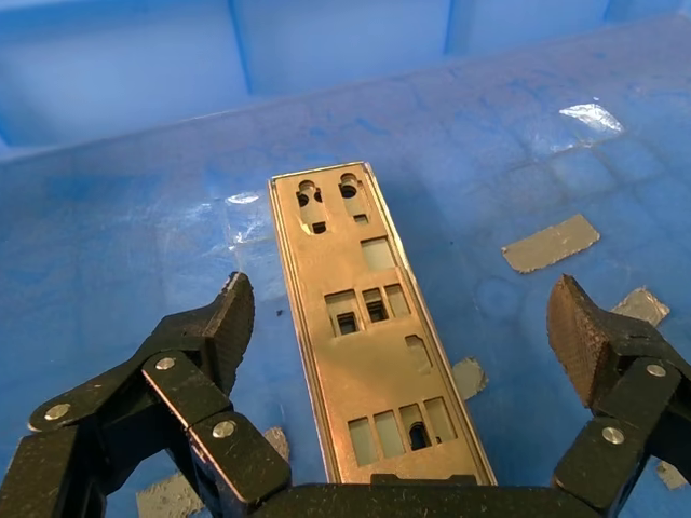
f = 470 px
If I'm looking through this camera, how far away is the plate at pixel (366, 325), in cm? Around 15.9 cm.
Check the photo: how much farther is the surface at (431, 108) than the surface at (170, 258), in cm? Around 5.8 cm.
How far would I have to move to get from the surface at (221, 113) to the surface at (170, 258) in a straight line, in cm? Around 9.9 cm.
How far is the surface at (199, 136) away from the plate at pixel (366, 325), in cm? Around 15.4 cm.
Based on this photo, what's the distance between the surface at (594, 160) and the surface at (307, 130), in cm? Around 15.2 cm.
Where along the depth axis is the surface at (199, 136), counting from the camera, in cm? Around 25.4 cm.
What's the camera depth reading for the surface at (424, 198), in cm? Around 22.3 cm.
